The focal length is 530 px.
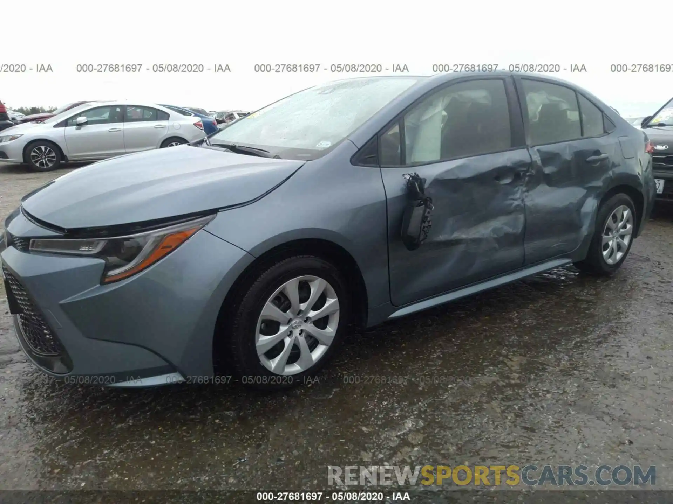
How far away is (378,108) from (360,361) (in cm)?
136

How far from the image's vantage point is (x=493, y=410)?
95.0 inches

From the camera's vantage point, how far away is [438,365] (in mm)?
2793

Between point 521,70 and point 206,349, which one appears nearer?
point 206,349

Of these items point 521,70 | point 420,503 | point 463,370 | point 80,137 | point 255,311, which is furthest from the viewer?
point 80,137

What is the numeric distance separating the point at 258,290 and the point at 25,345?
42.8 inches

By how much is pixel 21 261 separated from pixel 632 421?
8.82 ft

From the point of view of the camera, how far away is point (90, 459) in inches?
81.1

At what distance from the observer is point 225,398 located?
2.47m

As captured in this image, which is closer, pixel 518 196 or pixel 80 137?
pixel 518 196

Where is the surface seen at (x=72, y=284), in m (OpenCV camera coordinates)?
(-1.01, 0.13, 2.01)

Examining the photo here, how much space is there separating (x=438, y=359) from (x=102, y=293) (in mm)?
1732

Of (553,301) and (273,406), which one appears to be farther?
(553,301)

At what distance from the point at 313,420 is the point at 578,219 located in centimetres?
237

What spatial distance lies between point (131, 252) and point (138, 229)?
93mm

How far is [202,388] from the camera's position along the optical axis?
2553 mm

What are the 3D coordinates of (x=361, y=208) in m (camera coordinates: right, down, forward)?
(0.12, -0.21, 2.52)

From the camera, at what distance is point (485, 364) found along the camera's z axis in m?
2.82

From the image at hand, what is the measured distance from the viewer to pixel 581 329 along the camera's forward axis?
10.6 ft

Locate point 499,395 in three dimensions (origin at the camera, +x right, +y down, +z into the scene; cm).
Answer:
(78, 69, 253)

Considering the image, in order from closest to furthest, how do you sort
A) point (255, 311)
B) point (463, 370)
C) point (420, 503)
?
point (420, 503) < point (255, 311) < point (463, 370)

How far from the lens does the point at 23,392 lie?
250 cm

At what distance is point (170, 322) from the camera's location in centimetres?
209
